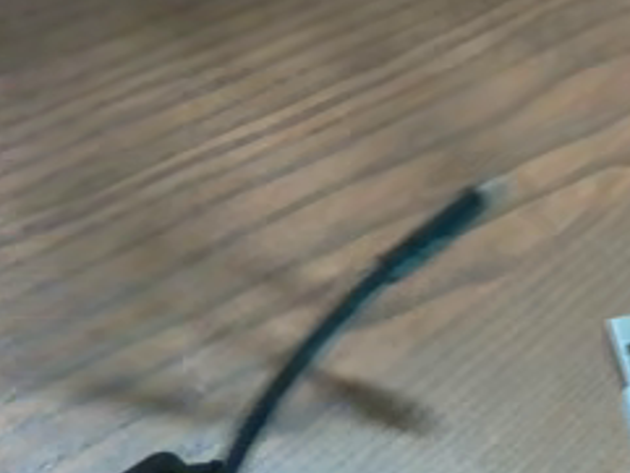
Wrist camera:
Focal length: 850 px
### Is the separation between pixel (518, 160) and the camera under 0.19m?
No.

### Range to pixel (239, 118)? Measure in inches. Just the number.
11.1

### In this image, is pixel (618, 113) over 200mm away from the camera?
Yes.

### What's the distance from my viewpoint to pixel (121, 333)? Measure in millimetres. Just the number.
264

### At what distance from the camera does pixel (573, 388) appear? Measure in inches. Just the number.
12.4

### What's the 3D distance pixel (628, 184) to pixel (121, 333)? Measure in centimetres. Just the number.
20.0

